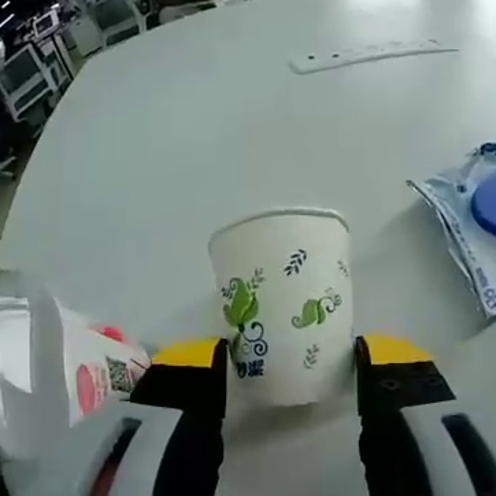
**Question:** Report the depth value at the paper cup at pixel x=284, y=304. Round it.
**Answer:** 4 inches

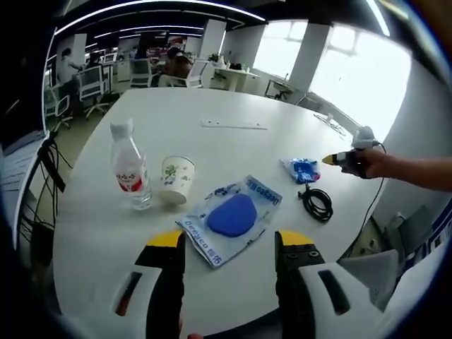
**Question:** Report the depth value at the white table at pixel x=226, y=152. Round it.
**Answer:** 17 inches

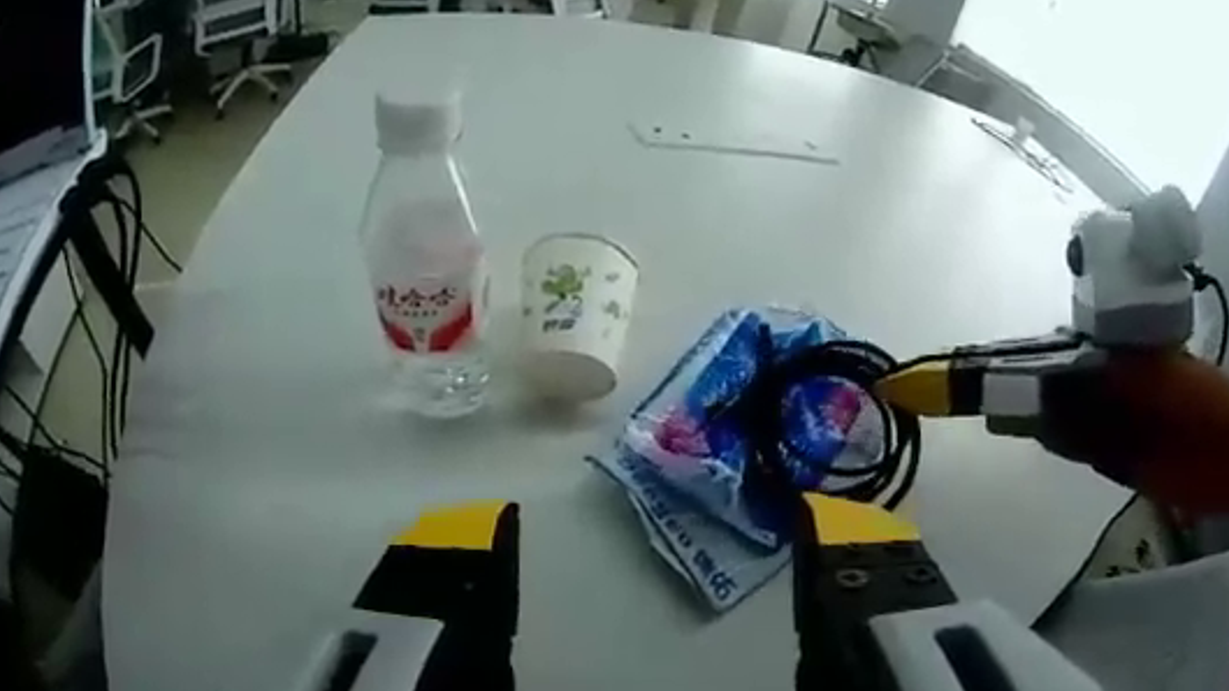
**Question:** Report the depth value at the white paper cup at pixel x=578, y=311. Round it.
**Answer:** 10 inches

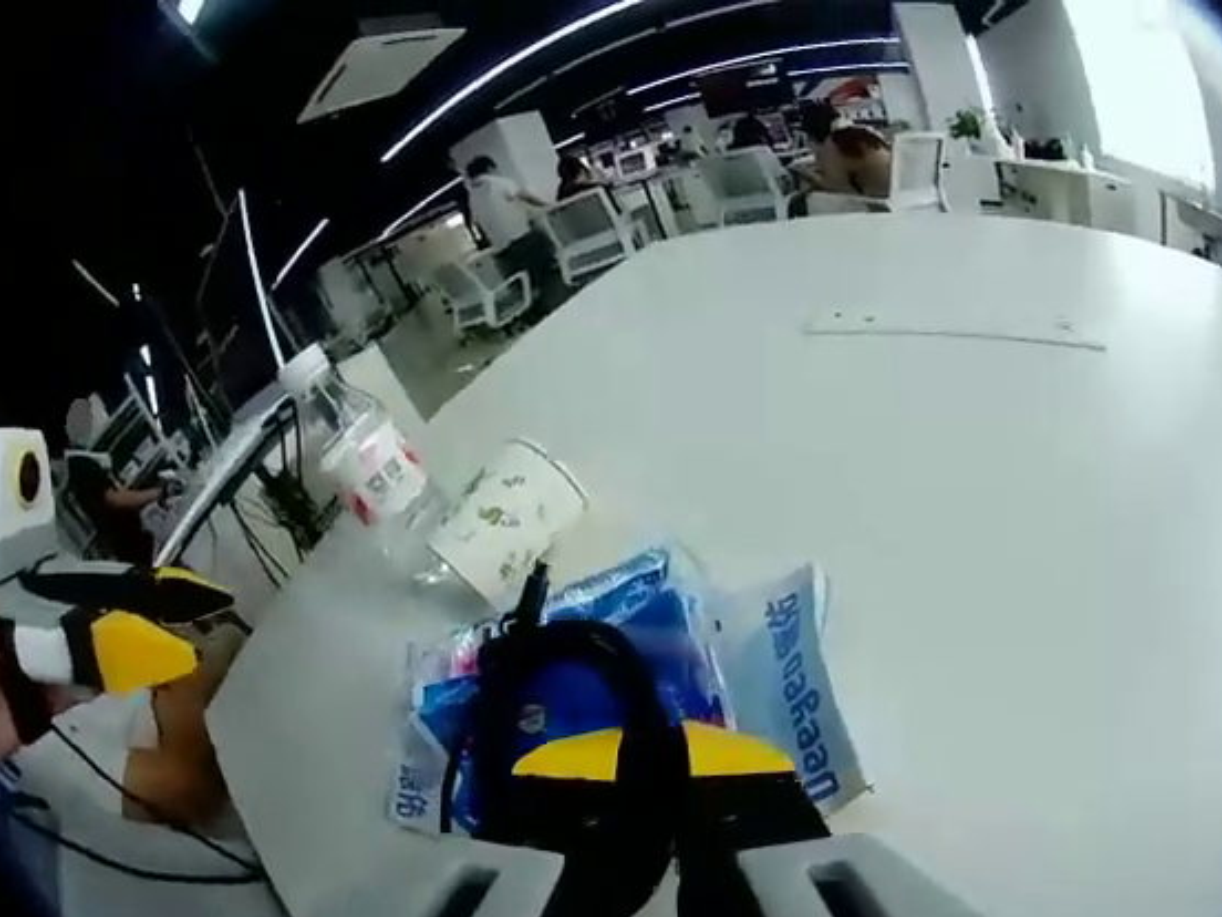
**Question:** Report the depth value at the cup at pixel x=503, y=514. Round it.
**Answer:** 9 inches

